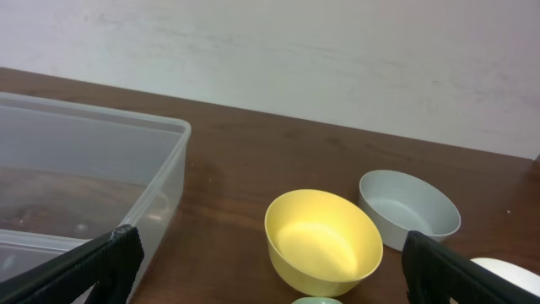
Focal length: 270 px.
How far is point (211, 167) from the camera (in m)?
0.411
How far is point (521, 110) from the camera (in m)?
0.544
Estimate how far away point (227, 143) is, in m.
0.478
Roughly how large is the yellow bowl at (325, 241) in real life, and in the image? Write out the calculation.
Real size ≈ 11.7 cm
Edges: (284, 194), (354, 285)
Apparent size = √((354 − 284)² + (285 − 194)²) = 115 px
